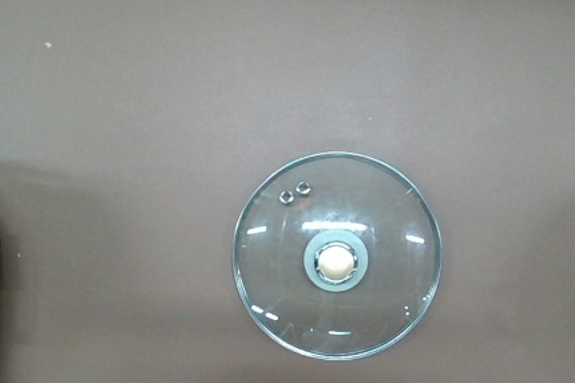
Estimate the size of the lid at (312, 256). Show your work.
Actual size ~ 23.9 cm
Edges: (233, 256), (440, 256)
Size in pixels = 440 - 233 = 207 px
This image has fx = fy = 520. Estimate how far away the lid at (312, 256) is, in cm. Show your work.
Depth = focal length * actual size / size in pixels = 520 * 23.9 / 207 = 60.0 cm
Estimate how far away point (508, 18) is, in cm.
56.6
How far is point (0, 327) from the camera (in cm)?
62.2
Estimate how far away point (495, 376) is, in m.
0.604
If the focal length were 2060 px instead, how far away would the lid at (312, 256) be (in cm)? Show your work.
Depth = focal length * actual size / size in pixels = 2060 * 23.9 / 207 = 237.8 cm
